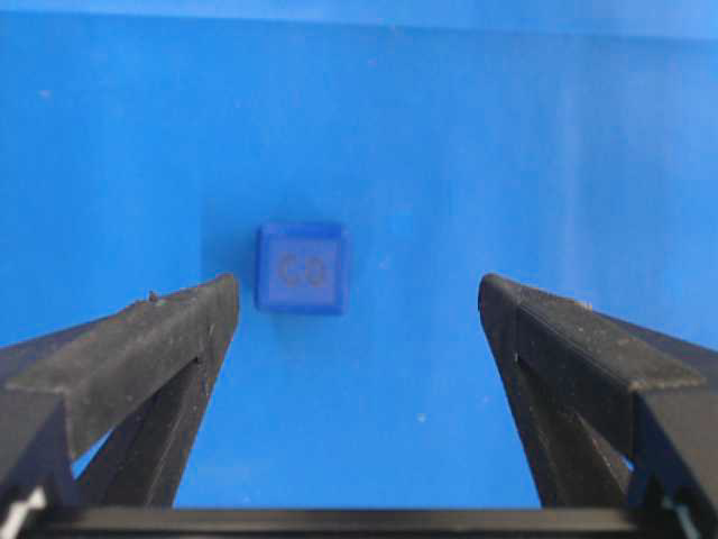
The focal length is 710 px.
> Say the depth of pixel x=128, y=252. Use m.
0.324 m
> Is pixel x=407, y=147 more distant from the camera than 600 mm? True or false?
false
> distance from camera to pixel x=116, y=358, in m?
0.106 m
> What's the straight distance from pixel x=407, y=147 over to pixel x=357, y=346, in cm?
9.4 cm
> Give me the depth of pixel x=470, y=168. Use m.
0.325 m
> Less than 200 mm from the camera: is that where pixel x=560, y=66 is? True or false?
false
